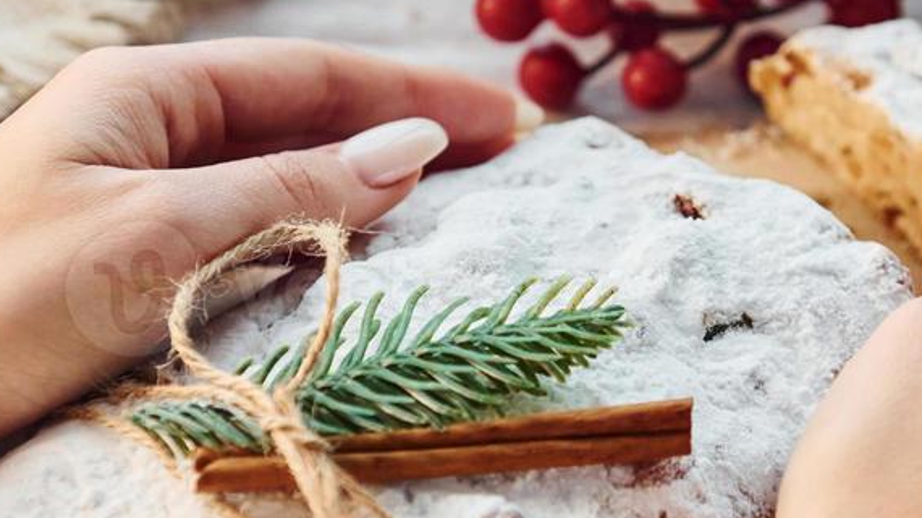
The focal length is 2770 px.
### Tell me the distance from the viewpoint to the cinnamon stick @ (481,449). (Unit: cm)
around 44.3cm

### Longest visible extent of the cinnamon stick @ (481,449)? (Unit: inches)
around 3.1in

